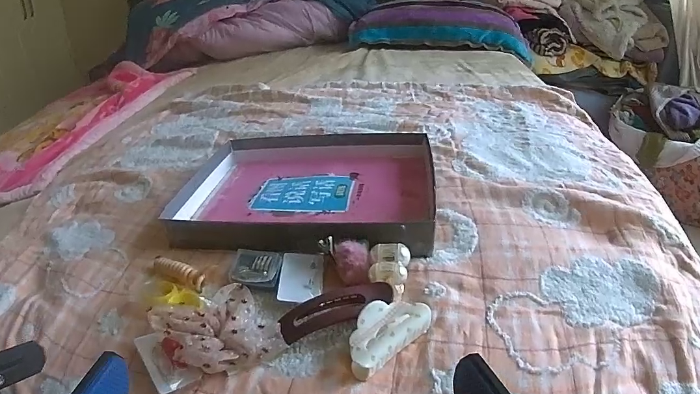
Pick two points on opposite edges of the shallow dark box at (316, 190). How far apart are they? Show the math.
Real size ≈ 31.9 cm
Opposite edges: (182, 186), (435, 195)
Size in pixels = √((435 − 182)² + (195 − 186)²) = 253 px
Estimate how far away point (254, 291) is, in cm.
38.5
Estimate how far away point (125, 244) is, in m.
0.47
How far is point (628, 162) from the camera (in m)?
0.46
